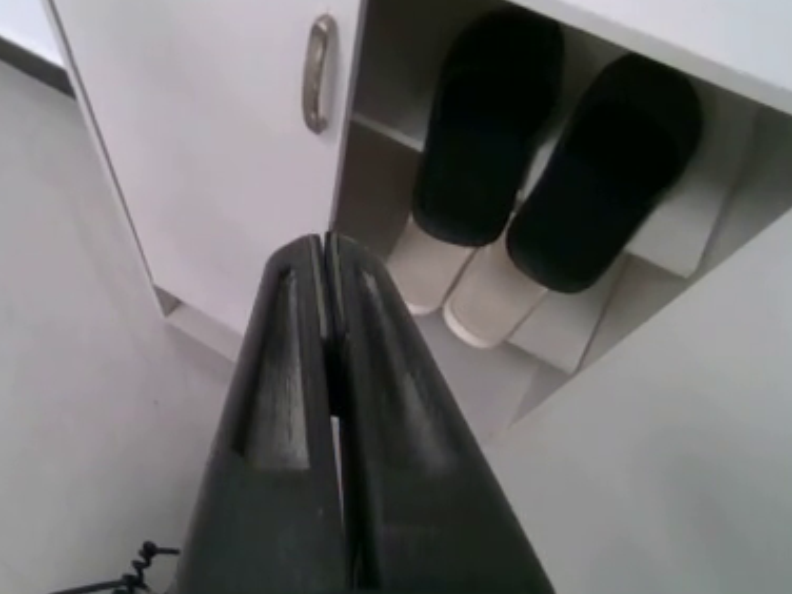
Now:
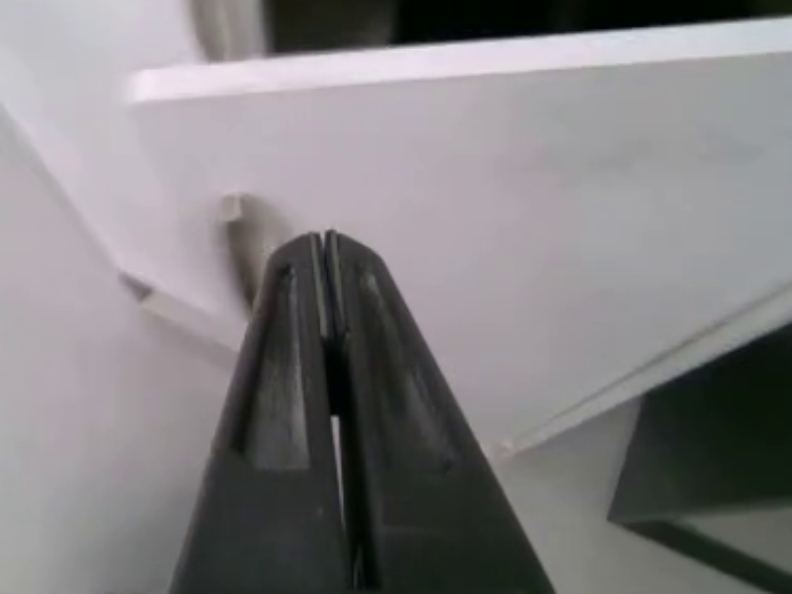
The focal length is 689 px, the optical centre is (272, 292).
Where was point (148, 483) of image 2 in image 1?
[156, 478]
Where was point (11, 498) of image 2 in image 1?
[28, 478]
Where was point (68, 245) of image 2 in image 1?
[105, 257]
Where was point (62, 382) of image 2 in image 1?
[86, 378]
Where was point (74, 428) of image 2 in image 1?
[93, 421]
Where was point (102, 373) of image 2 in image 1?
[124, 375]
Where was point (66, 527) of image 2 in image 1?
[76, 511]
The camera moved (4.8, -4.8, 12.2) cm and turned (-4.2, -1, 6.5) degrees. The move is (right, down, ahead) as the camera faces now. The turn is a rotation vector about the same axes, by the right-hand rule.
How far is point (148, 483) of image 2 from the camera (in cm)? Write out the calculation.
In image 1: (156, 478)
Lens distortion: small
Without the rotation = (156, 478) rotated by (4.2, 1, -6.5) degrees = (189, 435)
Shift in y = 435 - 483 = -48 px
Pixels from centre = 435 - 292 = 143 px
Depth = (focal length · move down - pixels from centre · move ahead) / shift = (689 · (-4.8) - 143 · 12.2) / (-48) = (-3307.2 - 1744.6) / (-48) = -5051.8 / (-48) = 105.2 cm
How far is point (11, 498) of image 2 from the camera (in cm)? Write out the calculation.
In image 1: (28, 478)
Lens distortion: small
Without the rotation = (28, 478) rotated by (4.2, 1, -6.5) degrees = (65, 449)
Shift in x = 65 - 11 = 54 px
Pixels from centre = 65 - 272 = -207 px
Depth = (focal length · move right - pixels from centre · move ahead) / shift = (689 · 4.8 - (-207) · 12.2) / 54 = (3307.2 - (-2525.4)) / 54 = 5832.6 / 54 = 108.0 cm
